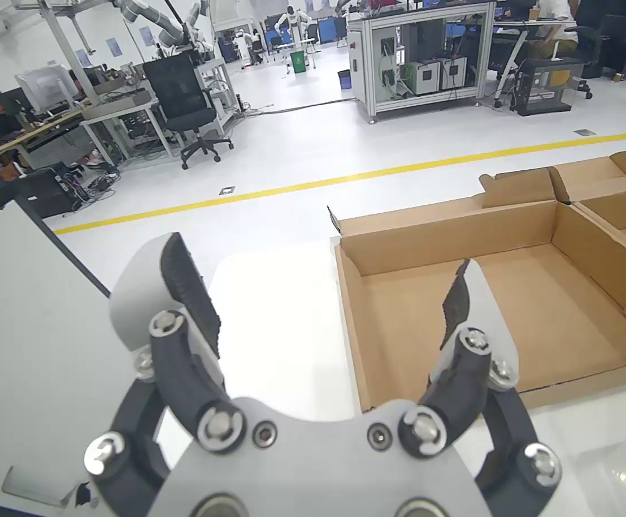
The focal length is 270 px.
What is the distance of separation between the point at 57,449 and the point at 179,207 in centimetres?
227.7

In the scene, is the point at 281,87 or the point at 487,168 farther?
the point at 281,87

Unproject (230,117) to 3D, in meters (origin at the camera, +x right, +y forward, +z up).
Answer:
(-1.162, 3.688, 1.973)

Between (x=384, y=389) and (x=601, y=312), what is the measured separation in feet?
0.902

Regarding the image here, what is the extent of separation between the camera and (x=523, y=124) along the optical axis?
225.1 cm

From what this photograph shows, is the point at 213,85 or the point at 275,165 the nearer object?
the point at 275,165

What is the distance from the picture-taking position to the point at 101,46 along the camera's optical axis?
3631mm

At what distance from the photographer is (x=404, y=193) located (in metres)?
1.850

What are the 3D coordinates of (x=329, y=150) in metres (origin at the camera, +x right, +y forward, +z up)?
(0.163, 2.577, 1.047)

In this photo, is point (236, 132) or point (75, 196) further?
point (236, 132)

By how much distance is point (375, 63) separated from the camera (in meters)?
2.605

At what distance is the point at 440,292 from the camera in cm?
35.7

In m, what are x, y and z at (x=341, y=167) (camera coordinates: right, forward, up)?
(0.248, 2.306, 0.786)

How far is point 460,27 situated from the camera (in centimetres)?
309.7

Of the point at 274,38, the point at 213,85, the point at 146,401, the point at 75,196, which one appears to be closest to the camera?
the point at 146,401

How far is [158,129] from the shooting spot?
3.157 metres

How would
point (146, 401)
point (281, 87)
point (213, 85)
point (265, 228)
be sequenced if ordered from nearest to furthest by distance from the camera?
point (146, 401), point (265, 228), point (213, 85), point (281, 87)

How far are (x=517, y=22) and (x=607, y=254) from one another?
3.212 m

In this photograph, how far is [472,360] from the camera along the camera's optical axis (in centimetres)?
7.6

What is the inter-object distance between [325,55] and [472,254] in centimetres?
657.7

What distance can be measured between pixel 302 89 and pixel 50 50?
3687 millimetres

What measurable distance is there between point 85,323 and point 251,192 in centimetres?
194.4

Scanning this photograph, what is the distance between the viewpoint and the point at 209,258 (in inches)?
69.04
